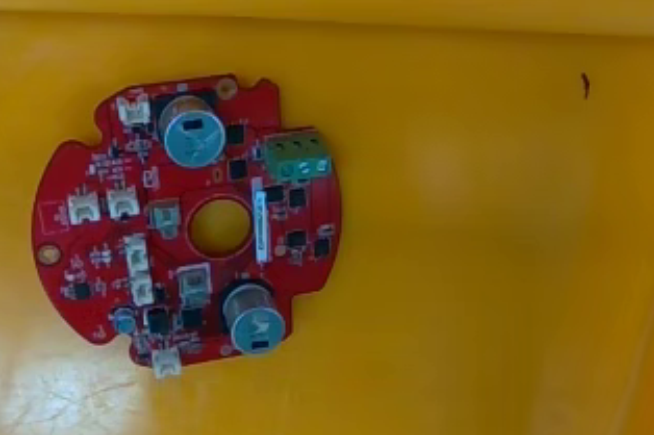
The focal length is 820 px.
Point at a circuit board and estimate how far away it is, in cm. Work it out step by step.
Location: (115, 236)
Edges: (36, 260), (337, 185)
Span in the image = sqrt((337 - 36)^2 + (260 - 185)^2) = 310 px
Actual span: about 9.1 cm
Depth = focal length * actual span / span in the image = 820 * 9.1 / 310 = 24.1 cm
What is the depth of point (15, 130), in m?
0.237
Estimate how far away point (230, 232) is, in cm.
24.6
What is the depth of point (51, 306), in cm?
25.9
